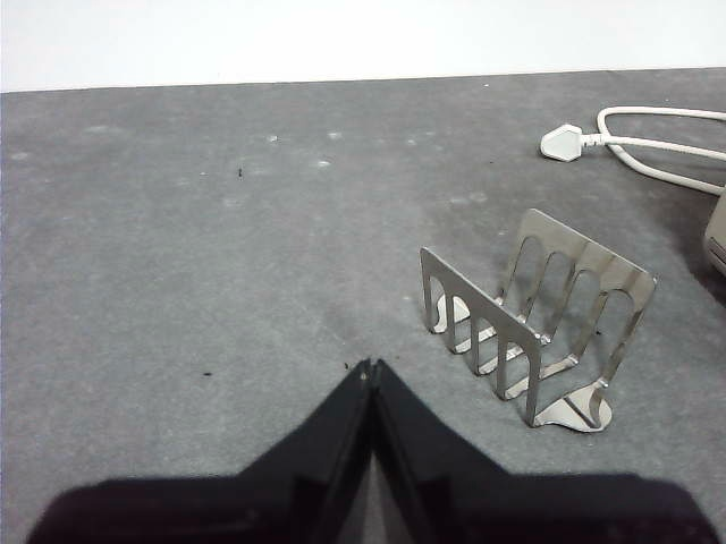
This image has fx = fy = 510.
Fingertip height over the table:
0.104 metres
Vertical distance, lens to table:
0.205 metres
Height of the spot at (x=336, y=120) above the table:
0.000 metres
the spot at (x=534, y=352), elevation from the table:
0.050 metres
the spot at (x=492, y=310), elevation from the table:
0.055 metres
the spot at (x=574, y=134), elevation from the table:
0.022 metres
